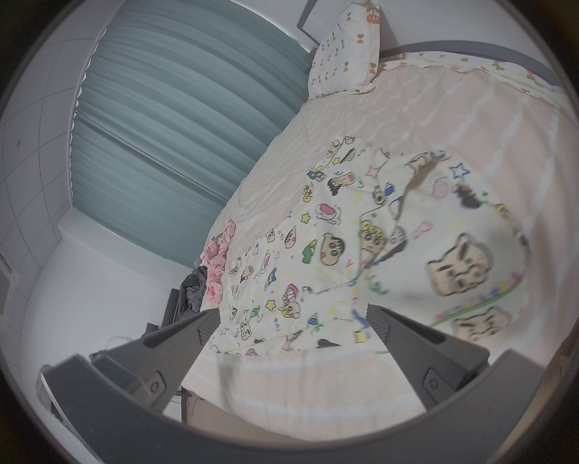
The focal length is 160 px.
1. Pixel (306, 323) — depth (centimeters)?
20.4cm
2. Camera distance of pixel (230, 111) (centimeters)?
112.2cm
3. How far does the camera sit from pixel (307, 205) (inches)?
13.4in
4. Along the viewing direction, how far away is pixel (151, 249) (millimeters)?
2052mm
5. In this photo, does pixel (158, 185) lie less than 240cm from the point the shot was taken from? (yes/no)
yes
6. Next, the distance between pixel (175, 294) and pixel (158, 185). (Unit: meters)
1.662m
